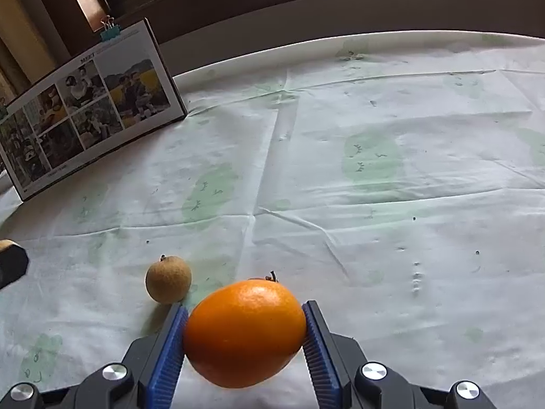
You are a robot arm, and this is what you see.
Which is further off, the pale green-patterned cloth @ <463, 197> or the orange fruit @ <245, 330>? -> The pale green-patterned cloth, I'd say.
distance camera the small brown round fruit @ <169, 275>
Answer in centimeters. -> Somewhere near 17.5 cm.
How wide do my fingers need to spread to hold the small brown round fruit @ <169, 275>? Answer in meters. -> Somewhere near 0.026 m.
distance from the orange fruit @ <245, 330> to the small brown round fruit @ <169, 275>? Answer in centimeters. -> About 8.7 cm apart.
